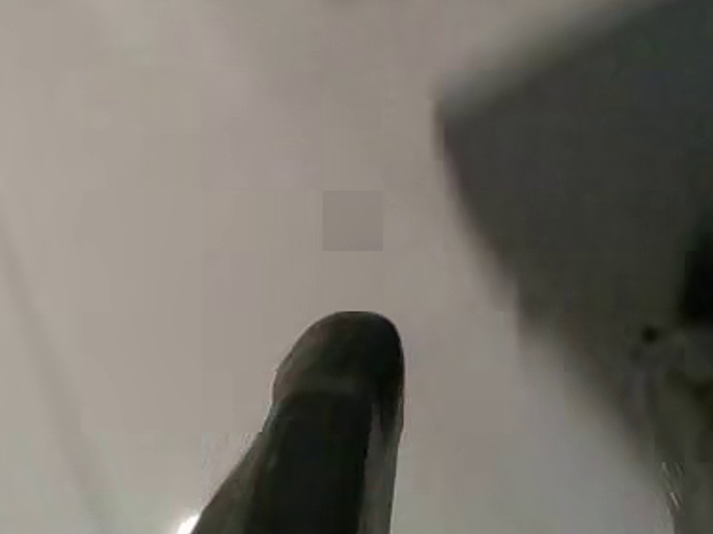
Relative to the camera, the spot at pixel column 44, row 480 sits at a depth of 0.910 m.
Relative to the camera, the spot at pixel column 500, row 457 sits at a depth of 0.789 m.
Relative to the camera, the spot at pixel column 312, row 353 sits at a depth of 0.097 m.
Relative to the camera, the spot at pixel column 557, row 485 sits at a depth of 0.763 m.
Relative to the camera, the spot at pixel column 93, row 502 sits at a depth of 0.876 m.
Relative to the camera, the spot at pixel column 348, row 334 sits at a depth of 0.099 m.
